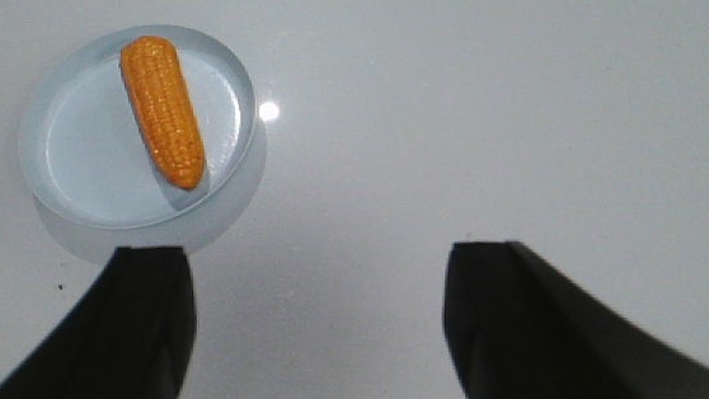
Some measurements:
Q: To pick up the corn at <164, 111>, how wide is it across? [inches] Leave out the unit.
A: 1.6
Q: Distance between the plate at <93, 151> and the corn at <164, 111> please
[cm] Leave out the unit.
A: 7.8
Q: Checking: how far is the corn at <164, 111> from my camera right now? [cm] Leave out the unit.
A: 45.8
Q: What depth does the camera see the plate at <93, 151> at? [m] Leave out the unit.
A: 0.492
